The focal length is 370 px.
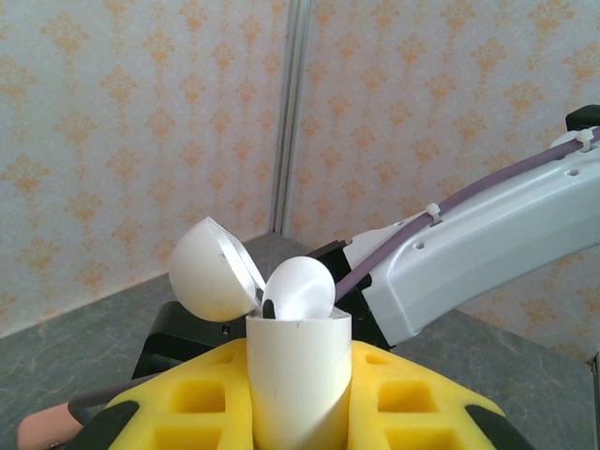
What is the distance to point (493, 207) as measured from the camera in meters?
0.21

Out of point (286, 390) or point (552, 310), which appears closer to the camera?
point (286, 390)

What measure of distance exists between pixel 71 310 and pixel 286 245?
47.5cm

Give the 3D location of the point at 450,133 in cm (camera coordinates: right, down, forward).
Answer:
(29.9, -17.8, 70.8)

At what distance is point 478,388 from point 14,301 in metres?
0.70

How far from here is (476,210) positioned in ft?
0.71

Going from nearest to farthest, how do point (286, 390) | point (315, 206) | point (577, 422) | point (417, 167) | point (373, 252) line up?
point (286, 390), point (373, 252), point (577, 422), point (417, 167), point (315, 206)

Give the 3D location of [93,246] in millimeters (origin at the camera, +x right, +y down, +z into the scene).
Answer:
(-341, 34, 619)

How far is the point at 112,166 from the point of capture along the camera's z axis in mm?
604

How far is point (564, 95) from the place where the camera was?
1.948 ft

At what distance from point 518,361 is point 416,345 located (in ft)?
0.55

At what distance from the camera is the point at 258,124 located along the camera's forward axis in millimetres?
852

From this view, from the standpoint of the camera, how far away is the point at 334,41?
0.80 m

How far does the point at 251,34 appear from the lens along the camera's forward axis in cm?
75.0

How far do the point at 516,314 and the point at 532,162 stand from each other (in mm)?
601

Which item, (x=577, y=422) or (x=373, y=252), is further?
(x=577, y=422)

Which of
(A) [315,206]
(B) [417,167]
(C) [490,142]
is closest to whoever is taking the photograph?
(C) [490,142]

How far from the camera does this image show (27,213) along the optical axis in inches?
20.65

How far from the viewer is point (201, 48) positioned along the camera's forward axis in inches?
26.34

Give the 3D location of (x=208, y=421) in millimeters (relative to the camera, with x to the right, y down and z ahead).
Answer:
(-14, 33, 61)

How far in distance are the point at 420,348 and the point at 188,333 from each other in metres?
0.48

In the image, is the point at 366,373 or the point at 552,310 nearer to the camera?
the point at 366,373

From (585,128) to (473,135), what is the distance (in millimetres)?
482
